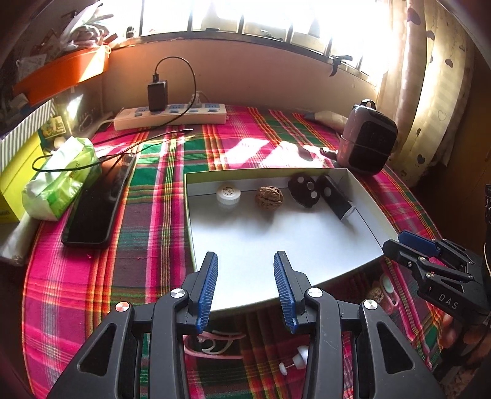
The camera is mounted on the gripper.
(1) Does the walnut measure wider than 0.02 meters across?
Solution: Yep.
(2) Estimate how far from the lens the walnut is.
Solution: 0.208 meters.
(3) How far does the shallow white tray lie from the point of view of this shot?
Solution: 0.199 meters.
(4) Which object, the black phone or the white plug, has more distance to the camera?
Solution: The black phone.
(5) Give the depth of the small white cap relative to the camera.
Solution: 0.208 meters.
